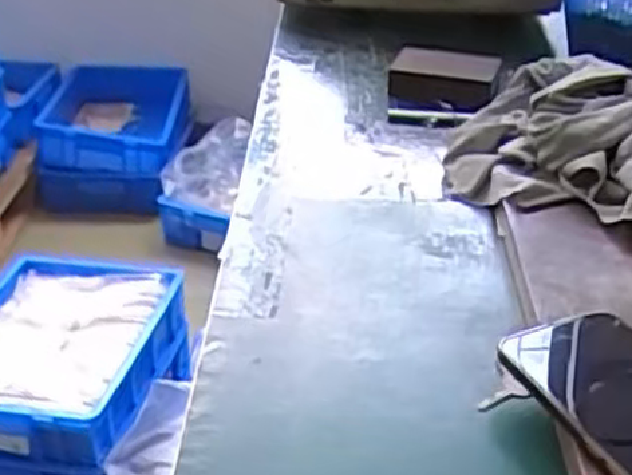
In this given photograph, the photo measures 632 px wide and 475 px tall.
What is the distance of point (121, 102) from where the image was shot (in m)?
2.821

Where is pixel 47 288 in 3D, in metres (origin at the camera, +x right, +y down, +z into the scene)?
(-0.468, 0.090, 1.678)

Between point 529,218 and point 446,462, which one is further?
point 529,218

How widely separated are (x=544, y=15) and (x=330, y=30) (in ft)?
0.839

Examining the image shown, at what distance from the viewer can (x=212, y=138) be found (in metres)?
2.366

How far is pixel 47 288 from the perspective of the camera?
1678 mm

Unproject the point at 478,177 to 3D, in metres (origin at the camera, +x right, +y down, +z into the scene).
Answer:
(0.126, -0.047, 0.720)

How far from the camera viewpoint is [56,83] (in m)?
2.826

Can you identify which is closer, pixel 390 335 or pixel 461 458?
pixel 461 458

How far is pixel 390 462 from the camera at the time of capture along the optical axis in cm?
46.2

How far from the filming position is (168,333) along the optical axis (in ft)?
5.623

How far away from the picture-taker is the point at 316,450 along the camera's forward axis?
1.538 ft

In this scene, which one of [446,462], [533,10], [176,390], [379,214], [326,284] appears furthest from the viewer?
[176,390]

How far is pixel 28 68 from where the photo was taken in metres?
2.807

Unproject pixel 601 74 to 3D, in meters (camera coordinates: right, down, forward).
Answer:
(0.224, -0.128, 0.723)

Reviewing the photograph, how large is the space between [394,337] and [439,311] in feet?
0.137

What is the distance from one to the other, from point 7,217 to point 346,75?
1.586 metres

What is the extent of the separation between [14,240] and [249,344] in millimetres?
1965

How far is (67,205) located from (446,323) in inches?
79.46

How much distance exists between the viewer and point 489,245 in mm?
650

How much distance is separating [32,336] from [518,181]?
1.109 meters

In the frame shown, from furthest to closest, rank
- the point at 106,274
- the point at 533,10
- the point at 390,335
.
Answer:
the point at 106,274, the point at 533,10, the point at 390,335
